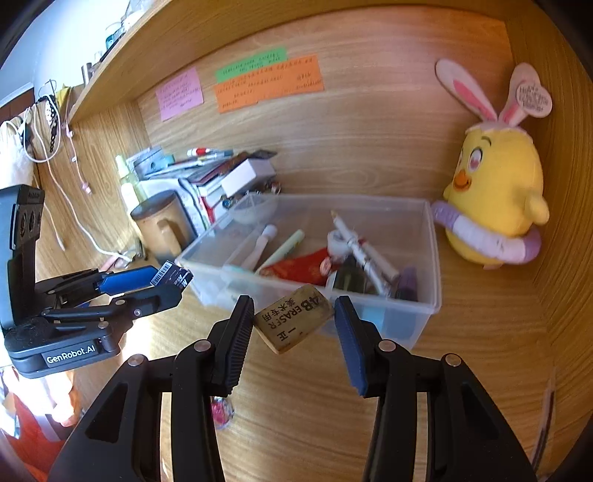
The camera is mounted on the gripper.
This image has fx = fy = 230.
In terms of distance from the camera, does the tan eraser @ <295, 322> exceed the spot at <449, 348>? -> no
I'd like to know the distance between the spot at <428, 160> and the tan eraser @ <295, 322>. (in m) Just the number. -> 0.331
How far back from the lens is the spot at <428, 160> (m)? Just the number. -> 0.297
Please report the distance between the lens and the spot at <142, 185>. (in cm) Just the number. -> 36.8
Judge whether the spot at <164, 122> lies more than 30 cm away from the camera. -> yes
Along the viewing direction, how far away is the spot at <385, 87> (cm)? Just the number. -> 25.8
